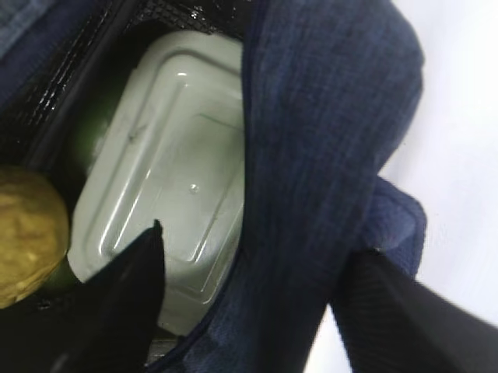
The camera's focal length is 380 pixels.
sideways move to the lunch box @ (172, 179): 3.4 centimetres left
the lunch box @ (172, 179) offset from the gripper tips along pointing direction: 6.3 centimetres
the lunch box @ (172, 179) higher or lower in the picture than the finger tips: higher
